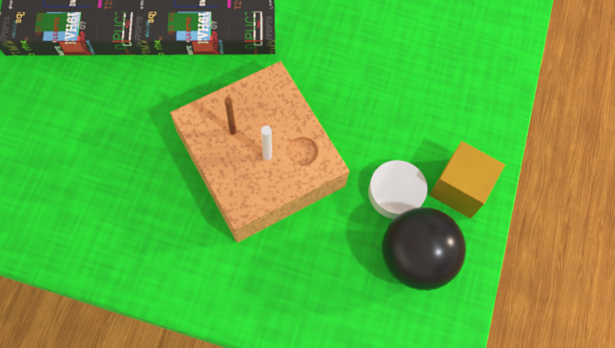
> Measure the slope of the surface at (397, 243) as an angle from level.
around 49°
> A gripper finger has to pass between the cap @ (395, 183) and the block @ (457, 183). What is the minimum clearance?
around 5 millimeters
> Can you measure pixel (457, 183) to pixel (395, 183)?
around 53 millimeters
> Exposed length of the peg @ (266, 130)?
around 49 millimeters
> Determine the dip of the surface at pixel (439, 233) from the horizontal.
around 11°
